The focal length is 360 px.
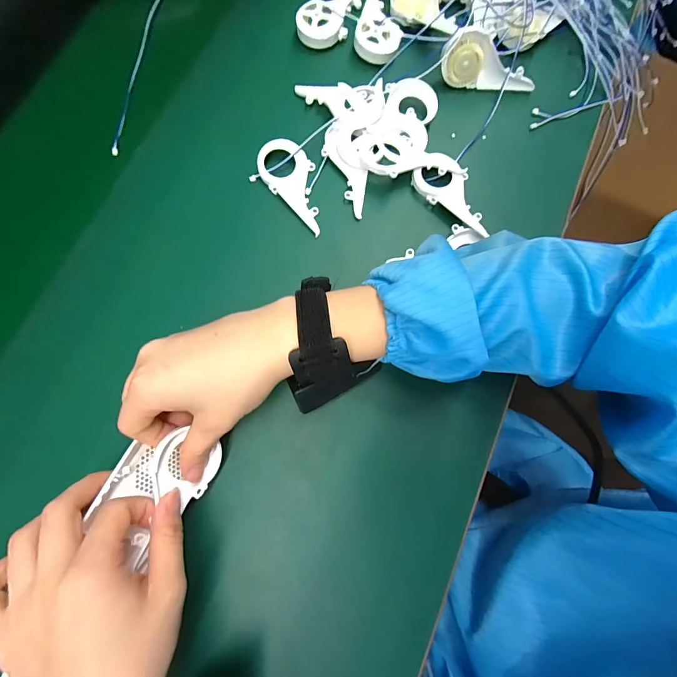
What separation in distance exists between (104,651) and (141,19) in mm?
530

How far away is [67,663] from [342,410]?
204 millimetres

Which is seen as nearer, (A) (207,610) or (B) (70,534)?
(B) (70,534)

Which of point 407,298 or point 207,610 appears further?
point 207,610

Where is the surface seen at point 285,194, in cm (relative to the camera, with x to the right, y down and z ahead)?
(-4.7, -12.8, 31.8)

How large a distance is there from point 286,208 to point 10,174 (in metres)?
0.25

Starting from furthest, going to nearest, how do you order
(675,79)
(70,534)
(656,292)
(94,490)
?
(675,79), (94,490), (70,534), (656,292)

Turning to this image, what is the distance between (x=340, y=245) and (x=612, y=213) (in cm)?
63.7

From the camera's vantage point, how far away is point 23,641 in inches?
7.11

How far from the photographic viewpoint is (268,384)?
22.2 centimetres

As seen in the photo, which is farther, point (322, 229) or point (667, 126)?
point (667, 126)

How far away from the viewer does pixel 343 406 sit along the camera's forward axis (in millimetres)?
289

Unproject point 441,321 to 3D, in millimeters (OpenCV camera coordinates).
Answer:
(59, -10, 204)

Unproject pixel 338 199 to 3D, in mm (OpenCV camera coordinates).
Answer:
(0, -125, 320)

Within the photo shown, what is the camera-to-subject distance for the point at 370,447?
0.29 metres

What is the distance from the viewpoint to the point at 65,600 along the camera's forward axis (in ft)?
0.59

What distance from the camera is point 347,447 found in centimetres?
28.6

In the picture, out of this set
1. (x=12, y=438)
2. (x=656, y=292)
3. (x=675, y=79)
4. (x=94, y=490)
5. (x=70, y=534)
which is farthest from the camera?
(x=675, y=79)

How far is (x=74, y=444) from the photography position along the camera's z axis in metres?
0.29

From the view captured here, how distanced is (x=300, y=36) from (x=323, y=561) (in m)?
0.47

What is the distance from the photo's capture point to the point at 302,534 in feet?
0.90

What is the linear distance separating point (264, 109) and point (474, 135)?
201 millimetres

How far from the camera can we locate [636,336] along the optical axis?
17.6cm
